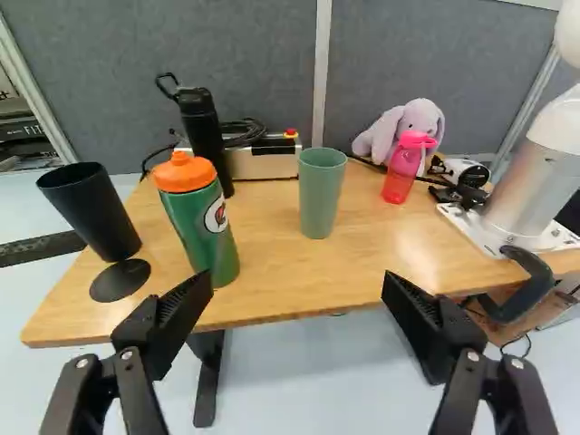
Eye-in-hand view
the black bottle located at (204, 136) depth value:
481mm
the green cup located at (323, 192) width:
77mm
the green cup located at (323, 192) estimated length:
185mm
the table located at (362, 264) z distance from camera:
417mm
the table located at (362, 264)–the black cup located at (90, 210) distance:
473mm
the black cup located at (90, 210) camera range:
336mm
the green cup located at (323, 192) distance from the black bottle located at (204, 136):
306mm
